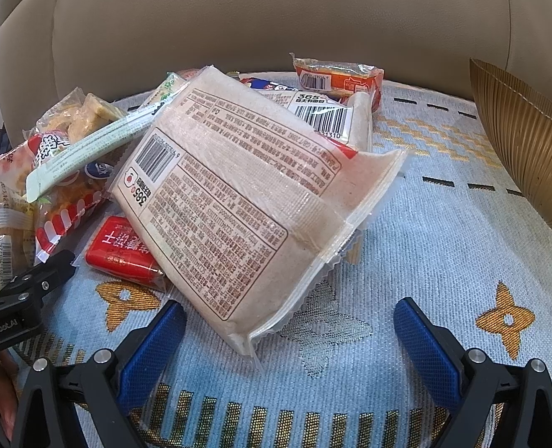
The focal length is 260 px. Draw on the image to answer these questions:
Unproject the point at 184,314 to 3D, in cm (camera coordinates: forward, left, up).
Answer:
(10.8, 4.2, -4.1)

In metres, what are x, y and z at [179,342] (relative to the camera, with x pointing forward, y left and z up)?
(0.101, 0.044, -0.053)

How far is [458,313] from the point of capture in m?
0.10

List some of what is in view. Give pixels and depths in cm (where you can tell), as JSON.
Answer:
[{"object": "orange pack", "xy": [337, 77]}, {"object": "large white pack", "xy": [237, 206]}, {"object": "beige sofa backrest", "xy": [287, 10]}, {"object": "barcode-labelled white pack", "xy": [329, 114]}, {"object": "small red pack", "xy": [124, 248], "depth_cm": 12.3}, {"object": "gold ribbed bowl", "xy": [547, 177]}]

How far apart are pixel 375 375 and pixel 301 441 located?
0.132 ft

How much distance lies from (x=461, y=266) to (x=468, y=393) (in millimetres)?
89

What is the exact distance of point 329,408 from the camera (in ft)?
0.26

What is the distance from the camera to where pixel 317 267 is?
8.3 centimetres

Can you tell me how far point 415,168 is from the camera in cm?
16.2

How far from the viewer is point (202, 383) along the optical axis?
3.58 inches

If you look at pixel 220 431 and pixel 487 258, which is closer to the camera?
pixel 220 431

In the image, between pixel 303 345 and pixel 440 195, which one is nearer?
pixel 303 345

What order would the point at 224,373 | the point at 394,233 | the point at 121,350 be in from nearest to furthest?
the point at 121,350
the point at 224,373
the point at 394,233

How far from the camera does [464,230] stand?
0.12 meters

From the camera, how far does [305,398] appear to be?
3.30 inches

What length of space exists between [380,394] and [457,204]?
12.7cm

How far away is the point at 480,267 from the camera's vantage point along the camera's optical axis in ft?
0.35
